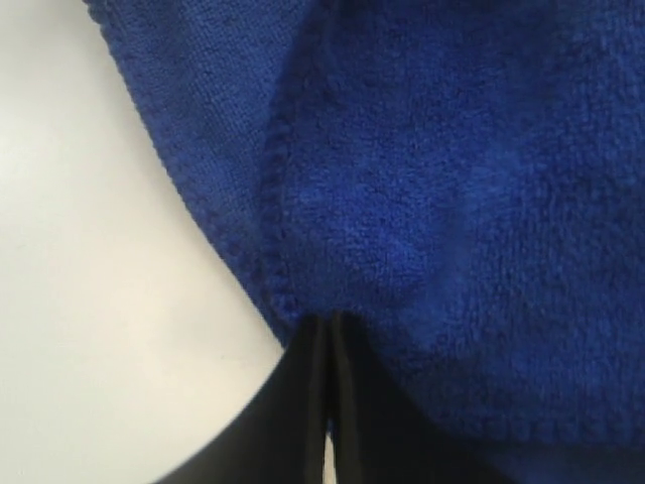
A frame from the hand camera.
The spot at pixel (237, 268) lies at roughly 0.125 metres from the camera.
A string stretched from the spot at pixel (237, 268) to the spot at pixel (259, 412) would measure 0.053 metres.
Between the spot at pixel (259, 412) and the spot at pixel (290, 171), the one lying at greater depth is the spot at pixel (290, 171).
The spot at pixel (32, 154) and the spot at pixel (474, 73) differ in depth, and the closer of them is the spot at pixel (474, 73).
The camera depth at the spot at pixel (164, 141) is 0.128 metres.
From the viewpoint of this photo, the spot at pixel (431, 95) is 0.124 metres away.
